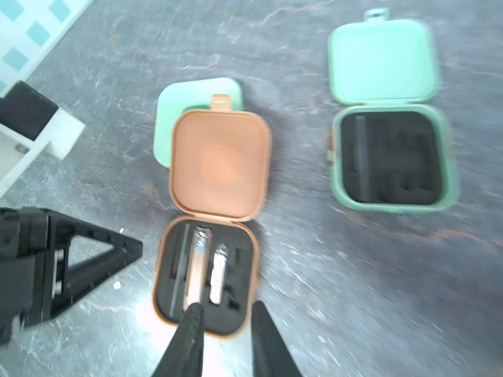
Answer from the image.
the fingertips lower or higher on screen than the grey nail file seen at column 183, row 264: lower
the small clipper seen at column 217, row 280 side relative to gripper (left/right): left
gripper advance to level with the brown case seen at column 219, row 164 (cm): 18
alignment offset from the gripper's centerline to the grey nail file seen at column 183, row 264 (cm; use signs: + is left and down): 5, 9
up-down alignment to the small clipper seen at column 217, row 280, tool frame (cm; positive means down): 10
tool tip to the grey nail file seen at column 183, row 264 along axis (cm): 13
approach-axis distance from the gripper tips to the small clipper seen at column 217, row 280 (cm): 11
